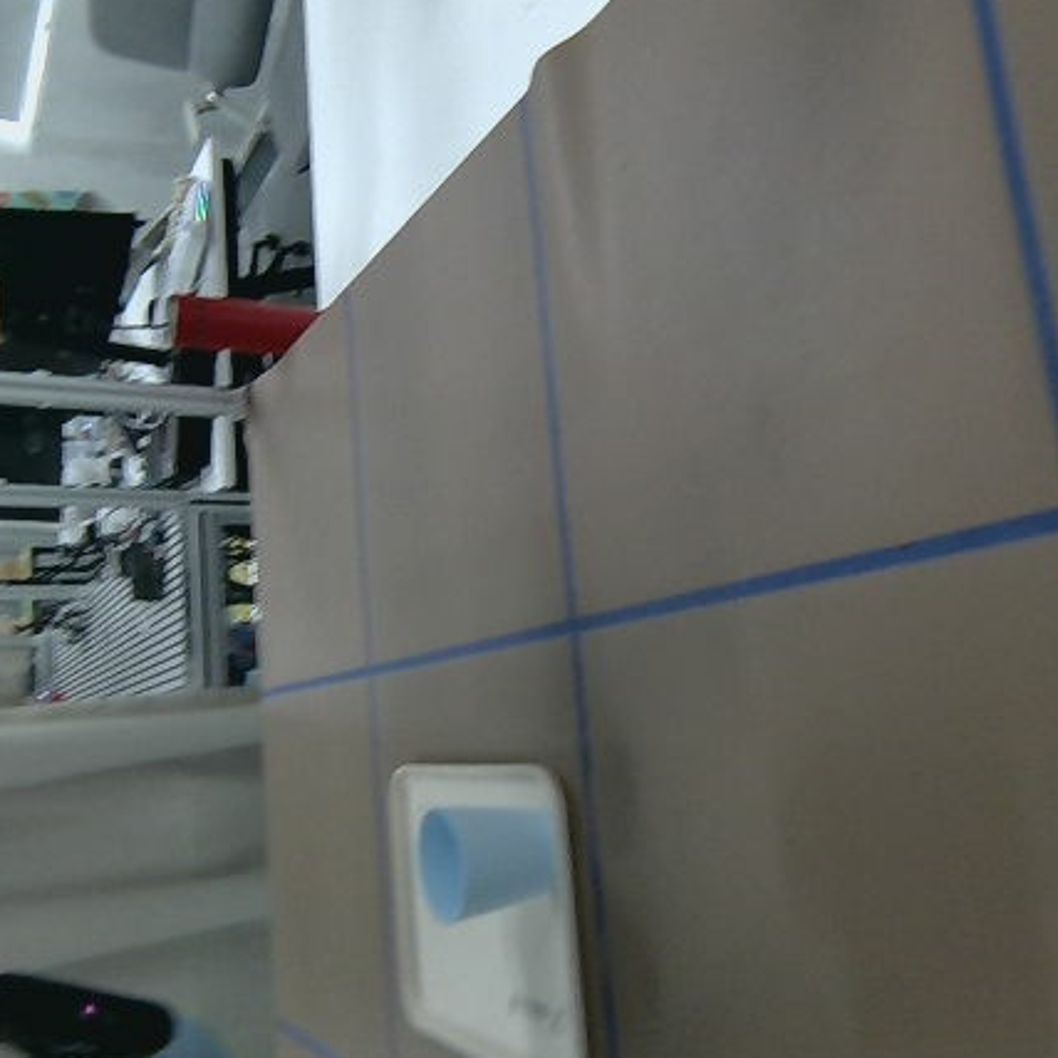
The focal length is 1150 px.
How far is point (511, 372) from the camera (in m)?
0.899
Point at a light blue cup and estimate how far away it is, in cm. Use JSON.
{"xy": [486, 858], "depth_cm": 76.3}
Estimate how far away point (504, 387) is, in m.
0.912
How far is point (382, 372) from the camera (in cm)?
115.4
